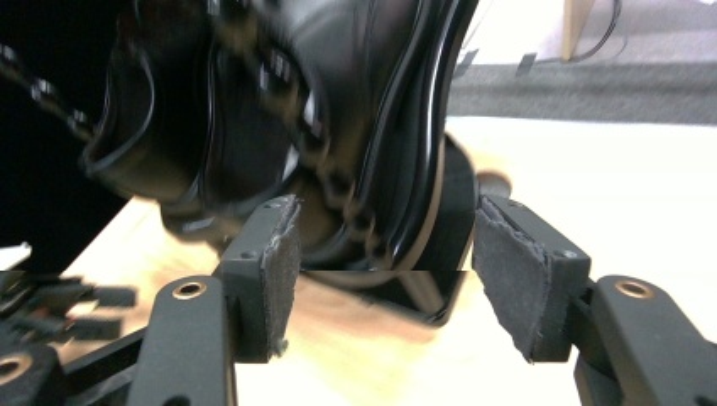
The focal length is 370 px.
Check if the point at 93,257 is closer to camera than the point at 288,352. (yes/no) no
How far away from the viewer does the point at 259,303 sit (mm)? 70 millimetres
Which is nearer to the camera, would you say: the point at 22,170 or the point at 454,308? the point at 454,308
